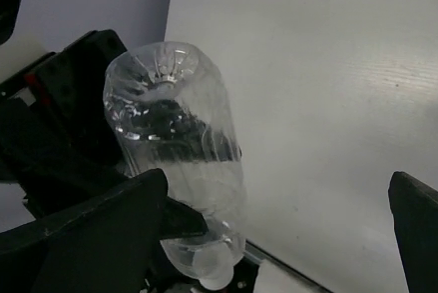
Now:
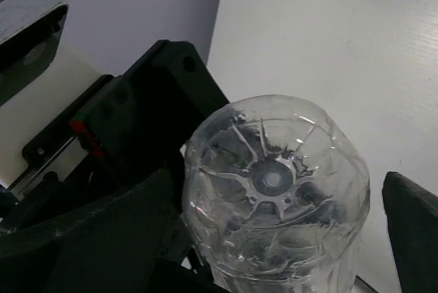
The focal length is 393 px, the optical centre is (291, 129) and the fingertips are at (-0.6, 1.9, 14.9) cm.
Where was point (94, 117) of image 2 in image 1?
[42, 72]
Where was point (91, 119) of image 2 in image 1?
[40, 73]
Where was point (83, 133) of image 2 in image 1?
[34, 83]
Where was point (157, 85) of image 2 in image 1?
[87, 57]
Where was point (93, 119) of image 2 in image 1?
[41, 73]
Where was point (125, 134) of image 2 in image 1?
[65, 87]
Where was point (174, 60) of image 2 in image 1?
[100, 39]
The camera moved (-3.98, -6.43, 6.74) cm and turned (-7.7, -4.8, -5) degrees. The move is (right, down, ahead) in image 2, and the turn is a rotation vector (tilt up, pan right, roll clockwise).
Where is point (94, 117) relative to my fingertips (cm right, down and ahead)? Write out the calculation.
Same point in image 1: (42, 72)
Lens distortion: small
Corrected for the turn = (42, 72) rotated by (7.7, 4.8, 5) degrees = (87, 1)
Parallax in y = 1 - 117 = -116 px
Pixels from centre = 1 - 129 = -128 px
Depth = (focal length * move down - pixels from centre * move ahead) / parallax = (393 * (-6.43) - (-128) * 6.74) / (-116) = (-2526.99 - (-862.72)) / (-116) = -1664.27 / (-116) = 14.3 cm
Right of the camera = (x - centre x) * depth / focal length = (94 - 291) * 14.3 / 393 = -7.2 cm
Down from the camera = (y - centre y) * depth / focal length = (117 - 129) * 14.3 / 393 = -0.4 cm
Offset = (right, down, depth) - fingertips = (-7.2, -0.4, 14.3) - (-0.6, 1.9, 14.9) = (-6.6, -2.3, -0.6) cm
Between the fingers? no
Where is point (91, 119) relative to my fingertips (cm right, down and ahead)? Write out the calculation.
Same point in image 1: (40, 73)
Lens distortion: small
Corrected for the turn = (40, 73) rotated by (7.7, 4.8, 5) degrees = (85, 2)
Parallax in y = 2 - 119 = -117 px
Pixels from centre = 2 - 129 = -127 px
Depth = (focal length * move down - pixels from centre * move ahead) / parallax = (393 * (-6.43) - (-127) * 6.74) / (-117) = (-2526.99 - (-855.98)) / (-117) = -1671.01 / (-117) = 14.3 cm
Right of the camera = (x - centre x) * depth / focal length = (91 - 291) * 14.3 / 393 = -7.3 cm
Down from the camera = (y - centre y) * depth / focal length = (119 - 129) * 14.3 / 393 = -0.4 cm
Offset = (right, down, depth) - fingertips = (-7.3, -0.4, 14.3) - (-0.6, 1.9, 14.9) = (-6.7, -2.3, -0.6) cm
Between the fingers? no
